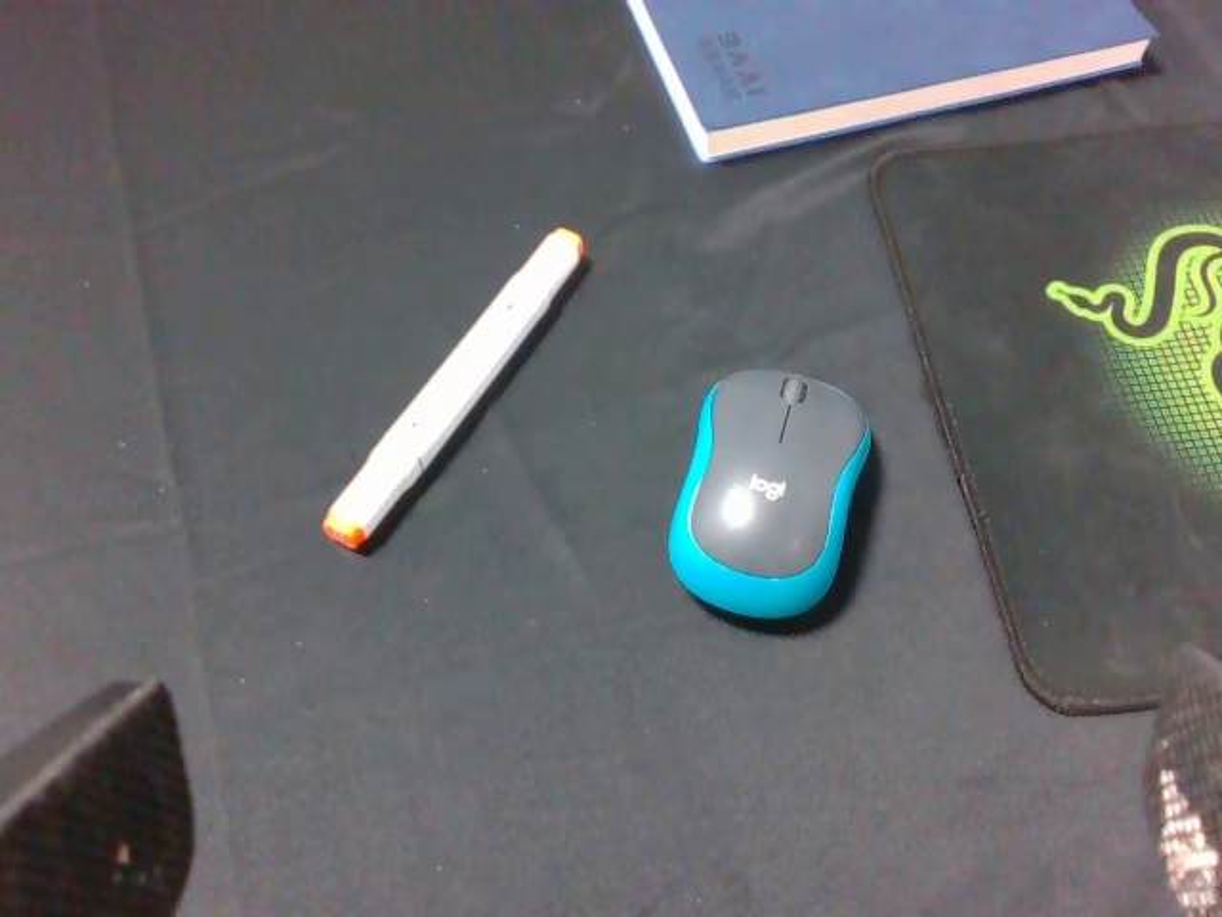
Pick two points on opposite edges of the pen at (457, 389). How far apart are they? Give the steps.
Physical size: about 1.9 cm
Endpoints: (436, 372), (476, 404)
Size in pixels = sqrt((476 - 436)^2 + (404 - 372)^2) = 51 px
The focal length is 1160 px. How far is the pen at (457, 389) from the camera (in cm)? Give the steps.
Distance = focal length * physical size / size in pixels = 1160 * 1.9 / 51 = 43.2 cm
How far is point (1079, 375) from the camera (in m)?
0.434
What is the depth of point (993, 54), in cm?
50.9
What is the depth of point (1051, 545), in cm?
39.7
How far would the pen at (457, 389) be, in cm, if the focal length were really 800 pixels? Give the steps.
Distance = focal length * physical size / size in pixels = 800 * 1.9 / 51 = 29.8 cm
